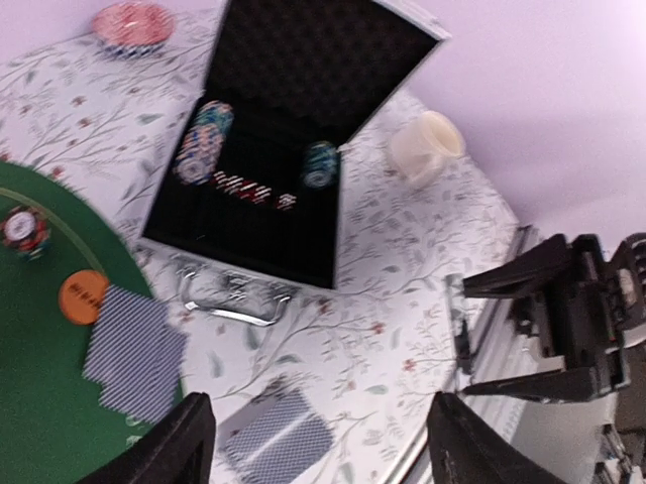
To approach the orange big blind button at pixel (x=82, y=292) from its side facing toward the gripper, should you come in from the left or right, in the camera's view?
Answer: Right.
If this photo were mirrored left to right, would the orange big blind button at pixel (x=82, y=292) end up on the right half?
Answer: Yes.
